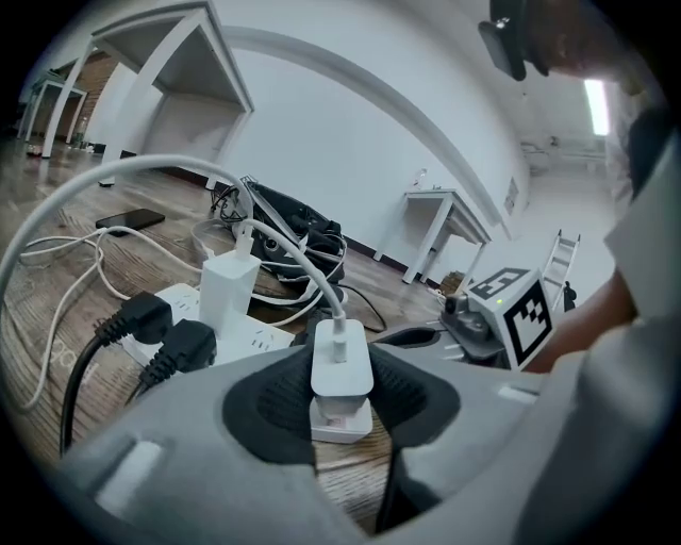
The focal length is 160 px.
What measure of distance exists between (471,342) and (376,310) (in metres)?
0.287

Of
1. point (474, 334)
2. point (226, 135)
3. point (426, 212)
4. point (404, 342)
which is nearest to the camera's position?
point (474, 334)

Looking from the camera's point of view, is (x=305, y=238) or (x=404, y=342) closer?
(x=404, y=342)

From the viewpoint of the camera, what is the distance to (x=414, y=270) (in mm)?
1116

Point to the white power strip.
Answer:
(183, 298)

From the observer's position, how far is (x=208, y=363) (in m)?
0.081

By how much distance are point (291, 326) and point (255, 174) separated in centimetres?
135.7

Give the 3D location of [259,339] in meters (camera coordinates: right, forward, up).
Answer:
(-0.077, 0.136, -0.066)

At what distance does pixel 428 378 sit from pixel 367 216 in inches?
59.47

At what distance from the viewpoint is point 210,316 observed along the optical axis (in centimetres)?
10.3

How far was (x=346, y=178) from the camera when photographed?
4.180ft

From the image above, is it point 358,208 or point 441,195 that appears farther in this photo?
point 358,208

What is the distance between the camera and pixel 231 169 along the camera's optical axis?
40.28 inches

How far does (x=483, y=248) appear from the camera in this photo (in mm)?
1269

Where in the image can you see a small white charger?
(341, 376)

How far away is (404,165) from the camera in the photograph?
1341mm

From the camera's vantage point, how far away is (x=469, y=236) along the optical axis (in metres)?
1.230

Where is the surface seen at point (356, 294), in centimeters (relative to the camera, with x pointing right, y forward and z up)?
(4.8, 45.0, -7.2)

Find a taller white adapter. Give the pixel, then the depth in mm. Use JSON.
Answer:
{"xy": [229, 297], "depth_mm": 101}

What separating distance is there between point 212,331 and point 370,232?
5.031 ft
